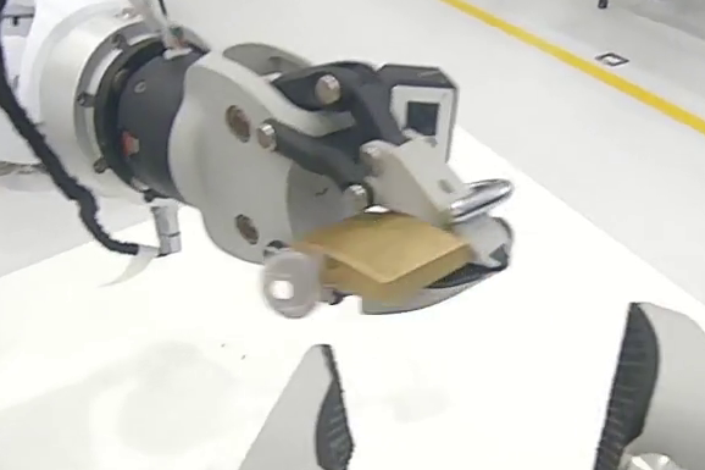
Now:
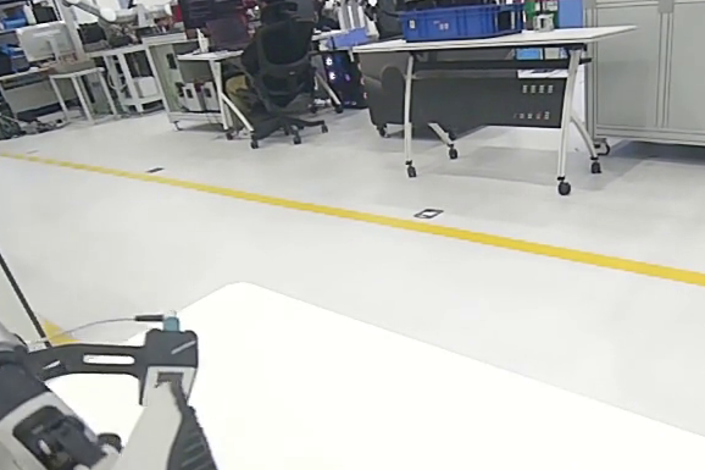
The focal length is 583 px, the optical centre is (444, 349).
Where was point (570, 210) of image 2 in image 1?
out of view
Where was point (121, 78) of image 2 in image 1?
out of view
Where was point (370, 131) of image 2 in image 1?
out of view
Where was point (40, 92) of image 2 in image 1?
out of view
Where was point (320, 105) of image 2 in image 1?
out of view
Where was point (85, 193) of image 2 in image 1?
out of view
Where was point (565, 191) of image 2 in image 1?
out of view
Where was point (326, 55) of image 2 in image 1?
out of view
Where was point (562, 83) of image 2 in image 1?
out of view
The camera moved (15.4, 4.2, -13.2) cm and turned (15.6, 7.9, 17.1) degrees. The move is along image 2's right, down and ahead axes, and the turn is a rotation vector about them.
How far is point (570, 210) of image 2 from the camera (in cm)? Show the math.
Same point in image 1: out of view, so can't triangulate
Estimated depth ≈ 291.7 cm
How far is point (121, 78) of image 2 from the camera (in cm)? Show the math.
Same point in image 1: out of view, so can't triangulate
Estimated depth ≈ 616.1 cm
